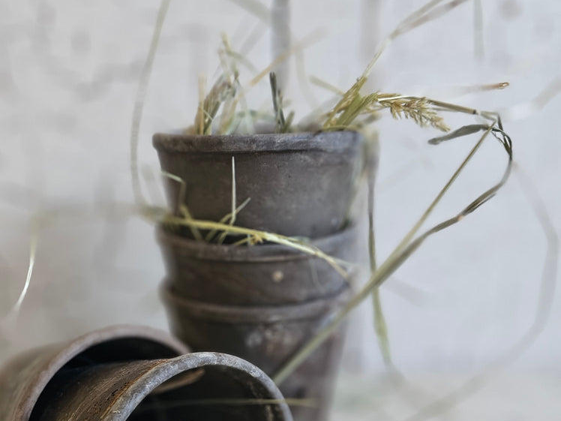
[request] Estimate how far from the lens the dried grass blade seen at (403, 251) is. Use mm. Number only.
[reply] 435
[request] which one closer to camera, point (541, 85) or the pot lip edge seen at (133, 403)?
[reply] pot lip edge seen at (133, 403)
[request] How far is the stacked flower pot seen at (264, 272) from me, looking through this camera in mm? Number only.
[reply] 425
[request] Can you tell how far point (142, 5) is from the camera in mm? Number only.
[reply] 512
